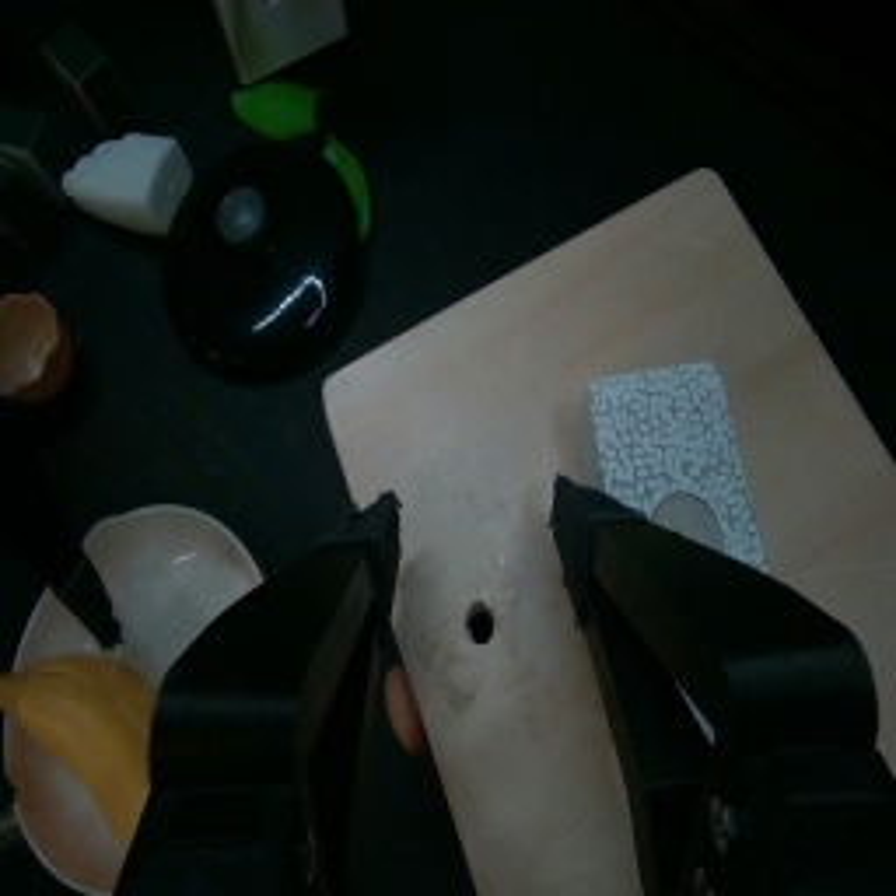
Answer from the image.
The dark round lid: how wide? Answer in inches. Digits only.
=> 4.3
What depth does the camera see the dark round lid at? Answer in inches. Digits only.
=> 11.5
